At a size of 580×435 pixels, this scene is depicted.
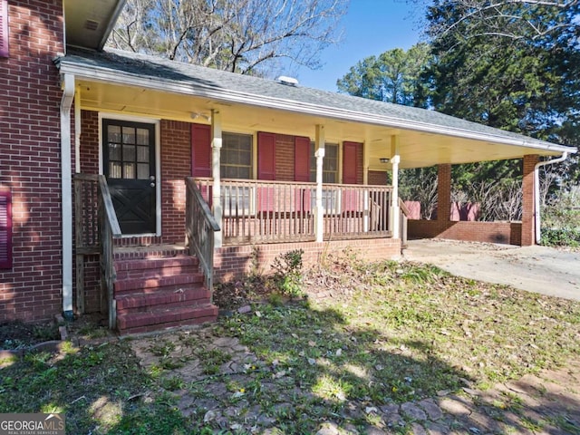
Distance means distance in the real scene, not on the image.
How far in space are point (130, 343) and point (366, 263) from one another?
4.88m

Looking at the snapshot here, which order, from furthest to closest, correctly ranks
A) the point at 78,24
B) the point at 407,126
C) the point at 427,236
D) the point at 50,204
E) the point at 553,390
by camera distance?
the point at 427,236, the point at 407,126, the point at 78,24, the point at 50,204, the point at 553,390

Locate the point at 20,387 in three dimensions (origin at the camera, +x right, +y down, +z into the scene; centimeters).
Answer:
(-223, 141, 317)

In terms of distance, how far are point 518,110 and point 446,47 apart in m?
5.08

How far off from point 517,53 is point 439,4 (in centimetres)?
553

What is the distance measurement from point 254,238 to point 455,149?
683 centimetres

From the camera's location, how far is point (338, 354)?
3904mm

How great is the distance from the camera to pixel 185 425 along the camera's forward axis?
2.65m

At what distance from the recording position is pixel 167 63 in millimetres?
7684

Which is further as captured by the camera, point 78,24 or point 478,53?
point 478,53

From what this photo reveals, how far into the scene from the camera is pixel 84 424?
2652 mm

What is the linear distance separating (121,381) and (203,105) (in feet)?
14.6

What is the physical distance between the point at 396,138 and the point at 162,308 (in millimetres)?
6277

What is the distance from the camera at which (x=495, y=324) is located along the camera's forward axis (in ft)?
15.9

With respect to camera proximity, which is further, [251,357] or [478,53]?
[478,53]

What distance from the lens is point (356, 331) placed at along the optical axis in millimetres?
4633

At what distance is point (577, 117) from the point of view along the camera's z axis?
1906 cm

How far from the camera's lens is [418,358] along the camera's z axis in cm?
392

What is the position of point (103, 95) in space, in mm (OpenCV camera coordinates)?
(-2818, -1844, 5793)

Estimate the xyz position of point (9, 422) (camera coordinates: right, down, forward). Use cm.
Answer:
(-201, 147, 274)

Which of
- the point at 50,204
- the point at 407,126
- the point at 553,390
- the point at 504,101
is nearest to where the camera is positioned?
the point at 553,390

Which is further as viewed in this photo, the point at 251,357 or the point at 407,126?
the point at 407,126

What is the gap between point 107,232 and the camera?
4.73 meters
